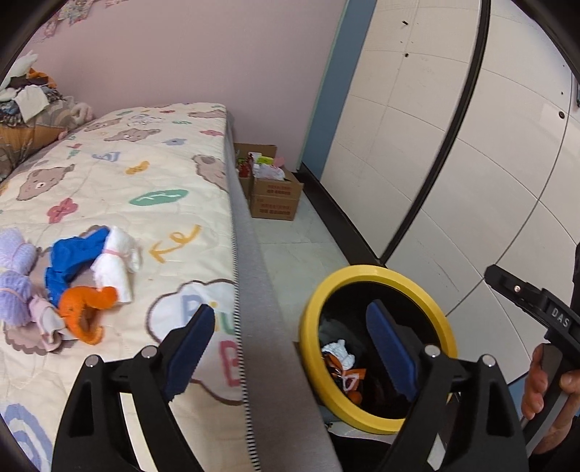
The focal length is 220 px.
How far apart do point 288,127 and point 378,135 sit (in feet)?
2.757

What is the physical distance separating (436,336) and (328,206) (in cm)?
115.4

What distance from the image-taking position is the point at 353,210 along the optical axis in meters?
1.153

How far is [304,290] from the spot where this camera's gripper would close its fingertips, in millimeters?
895

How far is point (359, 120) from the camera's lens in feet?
3.302

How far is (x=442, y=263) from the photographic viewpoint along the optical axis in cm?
66.3

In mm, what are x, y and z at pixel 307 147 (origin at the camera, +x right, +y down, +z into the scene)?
(134, -766, 1609)

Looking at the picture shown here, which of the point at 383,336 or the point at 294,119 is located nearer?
the point at 383,336

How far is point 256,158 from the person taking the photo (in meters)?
1.537

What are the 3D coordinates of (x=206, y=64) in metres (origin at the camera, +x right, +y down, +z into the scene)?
(-0.549, -1.185, 1.010)

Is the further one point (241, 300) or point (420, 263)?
point (420, 263)

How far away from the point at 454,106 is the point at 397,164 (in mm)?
373

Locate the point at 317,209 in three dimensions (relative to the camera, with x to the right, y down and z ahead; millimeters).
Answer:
(188, -260, 1526)

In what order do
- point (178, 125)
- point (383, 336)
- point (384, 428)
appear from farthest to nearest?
point (178, 125) → point (384, 428) → point (383, 336)

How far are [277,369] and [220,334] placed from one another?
0.224 ft

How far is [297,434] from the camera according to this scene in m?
0.155

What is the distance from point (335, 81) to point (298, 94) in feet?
1.030

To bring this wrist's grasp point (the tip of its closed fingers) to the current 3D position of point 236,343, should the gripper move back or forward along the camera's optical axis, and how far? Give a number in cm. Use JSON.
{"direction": "forward", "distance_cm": 7.3}

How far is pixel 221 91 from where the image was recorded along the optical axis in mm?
1186

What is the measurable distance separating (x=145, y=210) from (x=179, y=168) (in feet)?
0.555

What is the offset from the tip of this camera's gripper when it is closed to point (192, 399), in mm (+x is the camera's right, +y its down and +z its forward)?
(-79, 89, 5)

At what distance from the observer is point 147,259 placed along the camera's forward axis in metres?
0.231

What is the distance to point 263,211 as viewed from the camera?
4.280 feet

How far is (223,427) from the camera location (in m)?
0.130

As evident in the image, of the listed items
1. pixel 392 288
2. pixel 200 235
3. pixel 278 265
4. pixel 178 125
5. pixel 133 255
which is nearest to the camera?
pixel 133 255

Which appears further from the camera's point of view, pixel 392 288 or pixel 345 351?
pixel 345 351

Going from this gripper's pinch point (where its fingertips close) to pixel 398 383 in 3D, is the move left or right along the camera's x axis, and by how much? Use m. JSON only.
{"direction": "right", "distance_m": 0.041}
